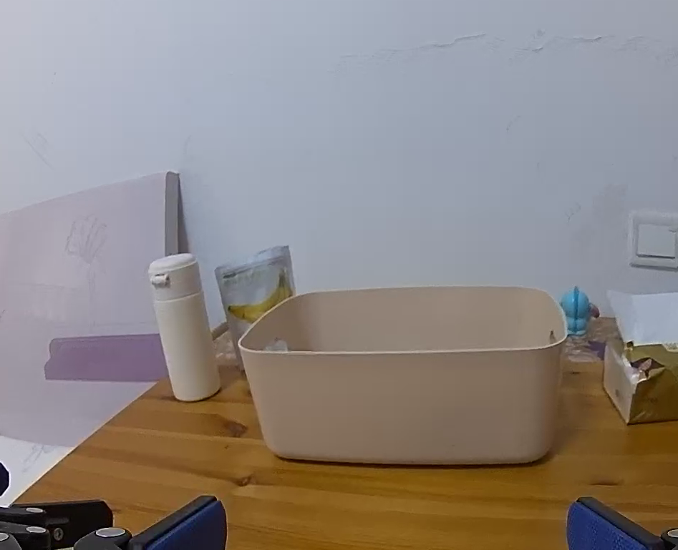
What is the depth value of the surface at <626, 297>, in centimeters? A rough figure will do. Write numbers in words.
fifty-three centimetres

What's the z-distance of the surface at <275, 164> from the camera, in centimeters? A rough figure will do. Write numbers in words.
eighty-nine centimetres

Depth to the surface at <59, 169>, please. In centimeters, please. A rough figure will do. Write numbers in words.
one hundred three centimetres

Which is further off, the surface at <207, 280> or the surface at <408, 226>?
the surface at <207, 280>

Give me the range from the camera to the surface at <160, 351>. In centimeters, please. A rough figure will do. Write numbers in words.
ninety-two centimetres

Checking: how far is the surface at <666, 130> from my camera right now, in centimeters? A rough figure will do. Write numbers in words.
seventy centimetres

